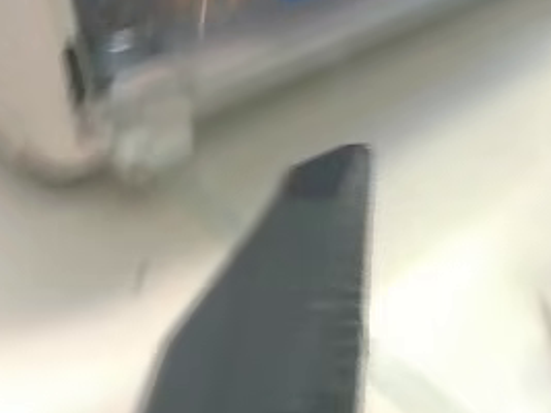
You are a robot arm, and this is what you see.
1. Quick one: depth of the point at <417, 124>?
26.6 cm
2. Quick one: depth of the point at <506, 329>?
20.0 cm
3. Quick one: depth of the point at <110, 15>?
23.2 cm
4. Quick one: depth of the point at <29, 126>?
24.8 cm
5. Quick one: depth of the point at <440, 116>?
26.9 cm
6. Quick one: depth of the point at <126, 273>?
22.6 cm
